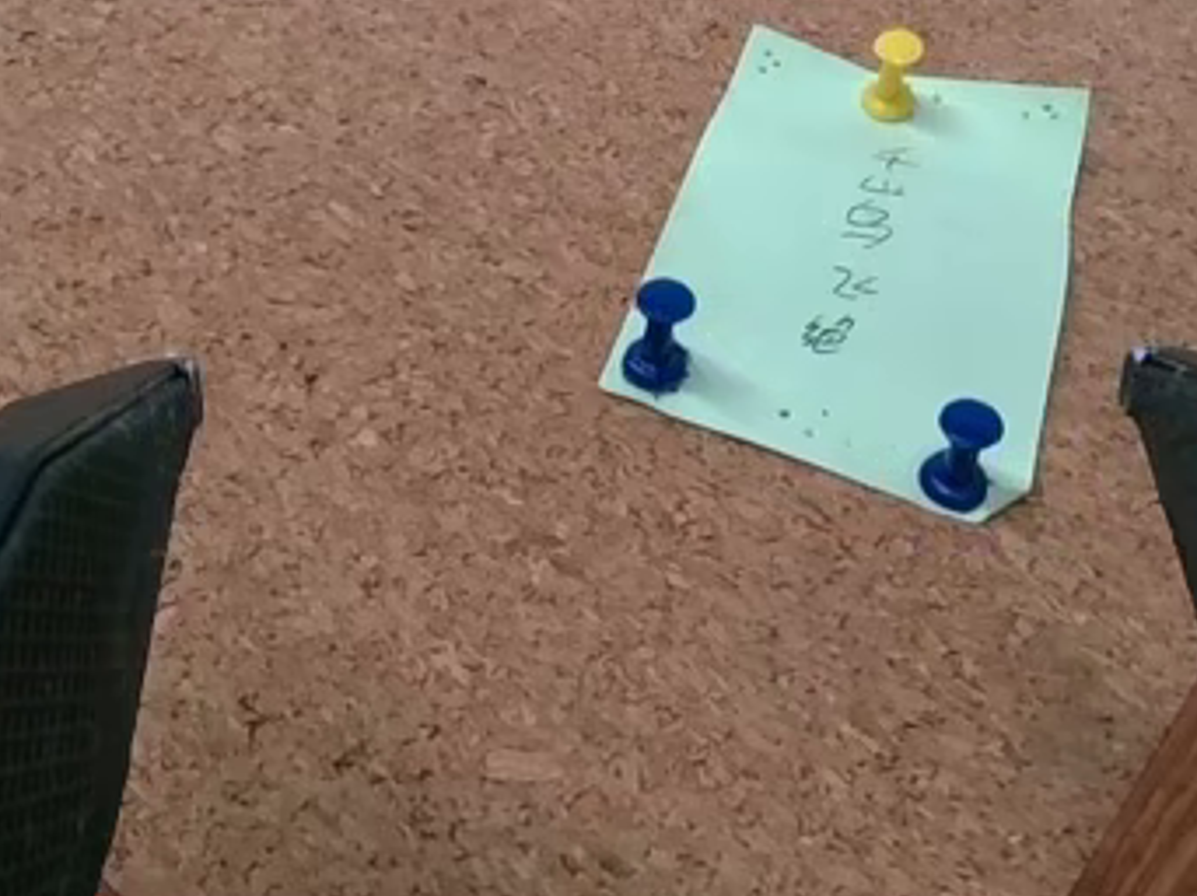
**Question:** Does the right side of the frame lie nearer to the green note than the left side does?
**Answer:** Yes.

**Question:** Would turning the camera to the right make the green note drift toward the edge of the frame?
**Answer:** No.

